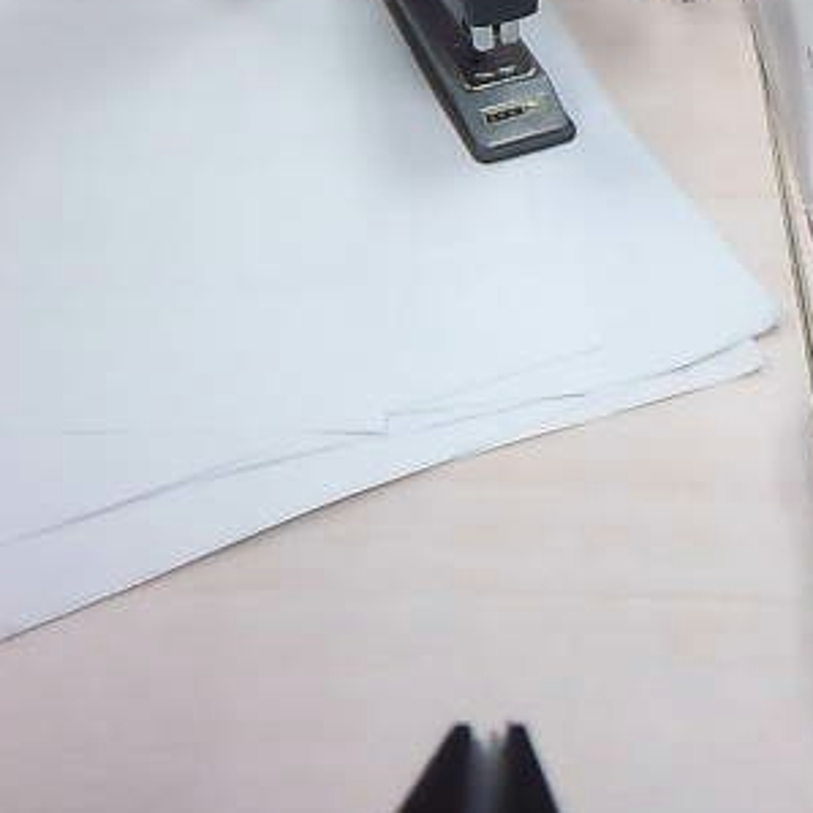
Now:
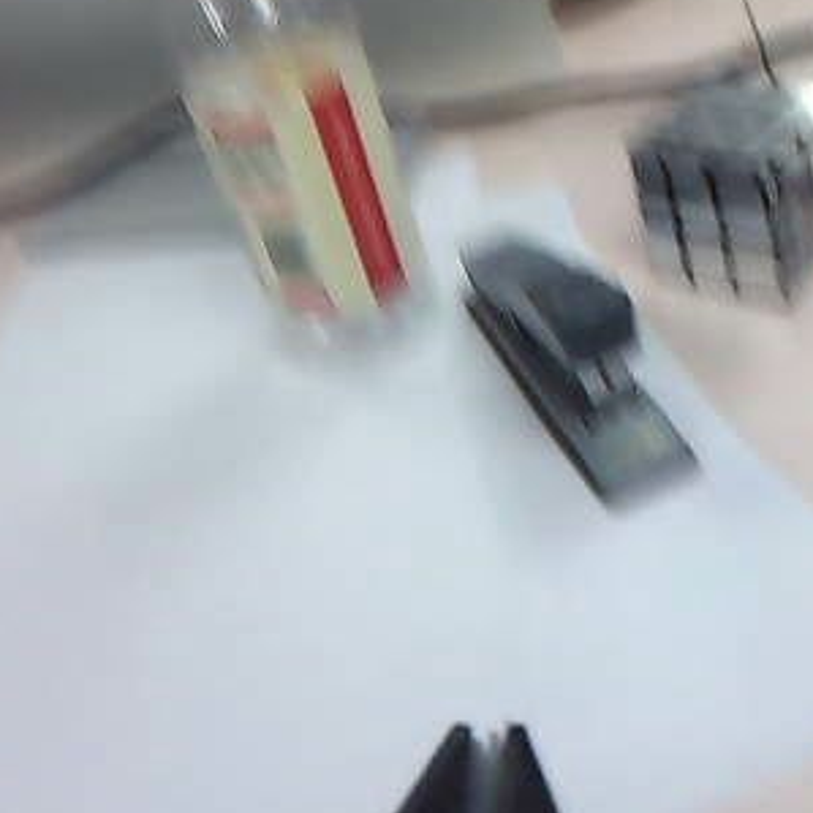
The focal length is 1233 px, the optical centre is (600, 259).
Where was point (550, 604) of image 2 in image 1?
[406, 239]
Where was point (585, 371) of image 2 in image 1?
[476, 23]
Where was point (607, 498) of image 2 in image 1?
[478, 152]
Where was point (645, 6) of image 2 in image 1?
out of view
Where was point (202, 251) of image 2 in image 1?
out of view
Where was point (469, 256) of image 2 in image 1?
out of view
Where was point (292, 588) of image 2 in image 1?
[142, 186]
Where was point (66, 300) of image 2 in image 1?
out of view
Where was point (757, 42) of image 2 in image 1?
out of view
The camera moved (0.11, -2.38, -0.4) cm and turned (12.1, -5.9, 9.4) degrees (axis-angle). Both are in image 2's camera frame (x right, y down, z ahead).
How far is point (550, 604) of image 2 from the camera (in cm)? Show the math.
Match in image 1: (406, 239)
Lens distortion: small
Without the rotation = (406, 239) rotated by (-12.1, 5.9, -9.4) degrees = (553, 522)
Parallax in y = 522 - 604 = -82 px
Pixels from centre = 522 - 259 = 263 px
Depth = (focal length * move down - pixels from centre * move ahead) / parallax = (1233 * (-2.38) - 263 * (-0.4)) / (-82) = (-2934.54 - (-105.2)) / (-82) = -2829.34 / (-82) = 34.5 cm
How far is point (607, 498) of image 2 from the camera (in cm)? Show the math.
Match in image 1: (478, 152)
Lens distortion: small
Without the rotation = (478, 152) rotated by (-12.1, 5.9, -9.4) degrees = (611, 423)
Parallax in y = 423 - 498 = -75 px
Pixels from centre = 423 - 259 = 164 px
Depth = (focal length * move down - pixels from centre * move ahead) / parallax = (1233 * (-2.38) - 164 * (-0.4)) / (-75) = (-2934.54 - (-65.6)) / (-75) = -2868.94 / (-75) = 38.3 cm
